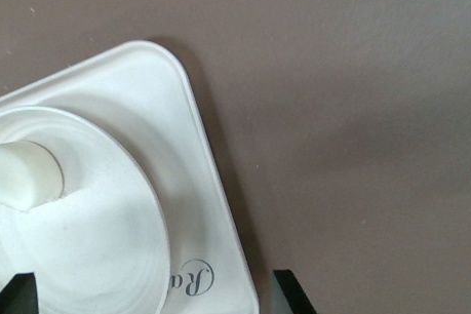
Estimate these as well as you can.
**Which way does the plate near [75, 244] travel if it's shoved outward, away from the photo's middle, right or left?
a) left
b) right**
a

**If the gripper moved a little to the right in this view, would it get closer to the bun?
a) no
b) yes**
a

